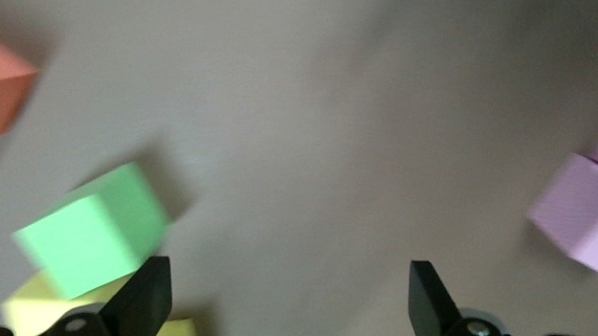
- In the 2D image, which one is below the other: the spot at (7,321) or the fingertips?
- the spot at (7,321)
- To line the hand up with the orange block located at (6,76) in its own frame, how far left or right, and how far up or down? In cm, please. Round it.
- left 20 cm; up 9 cm
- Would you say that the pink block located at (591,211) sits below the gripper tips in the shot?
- no
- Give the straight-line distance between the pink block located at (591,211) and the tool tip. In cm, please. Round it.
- about 21 cm
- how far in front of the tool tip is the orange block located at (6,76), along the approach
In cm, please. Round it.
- about 12 cm
